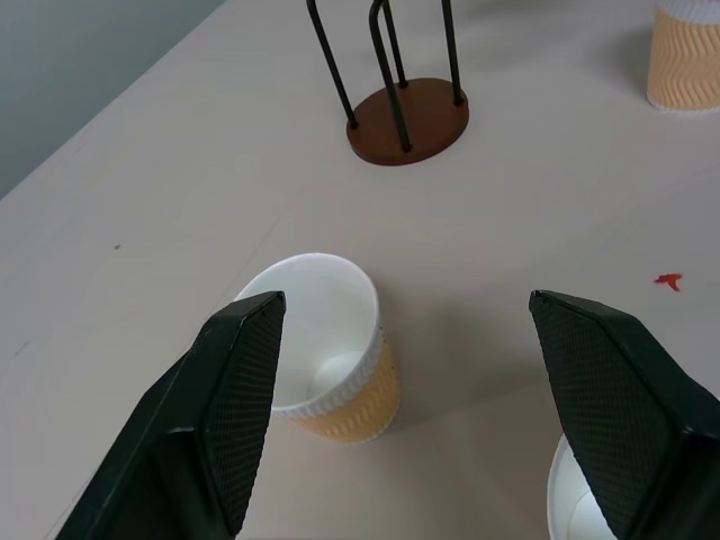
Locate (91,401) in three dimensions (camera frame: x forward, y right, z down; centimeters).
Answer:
(31.7, -19.4, 9.3)

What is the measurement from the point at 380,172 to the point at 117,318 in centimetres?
24.3

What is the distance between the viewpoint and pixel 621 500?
70 mm

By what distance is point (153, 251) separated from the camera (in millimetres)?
392

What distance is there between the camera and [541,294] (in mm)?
104

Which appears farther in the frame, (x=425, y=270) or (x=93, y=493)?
(x=425, y=270)

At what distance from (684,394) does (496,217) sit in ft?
0.79

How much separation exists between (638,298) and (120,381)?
1.111ft

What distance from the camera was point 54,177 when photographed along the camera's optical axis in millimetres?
541

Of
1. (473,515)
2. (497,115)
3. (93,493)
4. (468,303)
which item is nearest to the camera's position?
(93,493)

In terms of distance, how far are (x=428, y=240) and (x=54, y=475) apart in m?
0.29

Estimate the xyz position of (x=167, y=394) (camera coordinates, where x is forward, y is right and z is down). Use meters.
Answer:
(0.064, -0.028, 0.018)

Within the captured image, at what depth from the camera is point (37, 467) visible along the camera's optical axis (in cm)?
29.9

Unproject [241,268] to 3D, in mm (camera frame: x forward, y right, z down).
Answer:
(344, -92, -3)

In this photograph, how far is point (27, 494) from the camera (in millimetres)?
289

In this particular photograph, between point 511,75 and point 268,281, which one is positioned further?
point 511,75

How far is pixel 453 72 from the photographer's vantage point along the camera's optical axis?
348 millimetres

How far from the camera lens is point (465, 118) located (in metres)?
0.35

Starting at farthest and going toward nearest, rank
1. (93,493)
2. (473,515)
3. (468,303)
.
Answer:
(468,303) → (473,515) → (93,493)

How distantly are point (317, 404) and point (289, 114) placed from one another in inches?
13.61

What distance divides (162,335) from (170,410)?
0.30 metres

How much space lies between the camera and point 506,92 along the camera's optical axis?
35.9 centimetres
